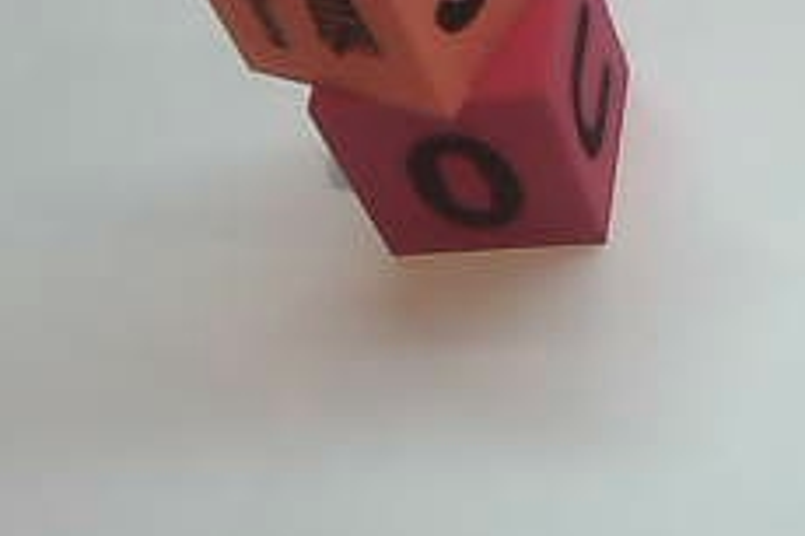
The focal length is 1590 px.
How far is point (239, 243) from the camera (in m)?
0.367
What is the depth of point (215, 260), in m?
0.365
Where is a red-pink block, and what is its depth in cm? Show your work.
Pixel: (505, 176)
Edges: (365, 207), (625, 55)
Size in the image = sqrt((625 - 365)**2 + (207 - 55)**2) = 301 px
True size ~ 6.7 cm
Depth = focal length * true size / size in the image = 1590 * 6.7 / 301 = 35.4 cm
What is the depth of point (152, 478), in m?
0.329
